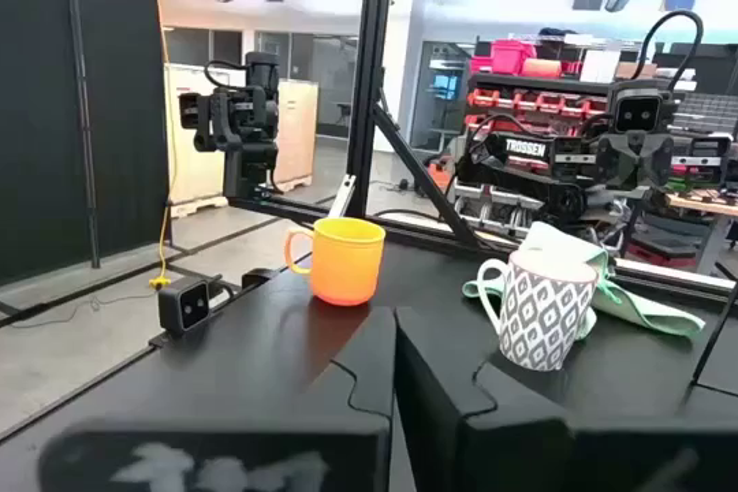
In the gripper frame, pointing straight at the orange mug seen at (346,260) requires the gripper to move down.
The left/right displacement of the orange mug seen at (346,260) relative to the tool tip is 1 cm to the left.
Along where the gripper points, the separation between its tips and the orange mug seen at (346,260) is 38 cm.
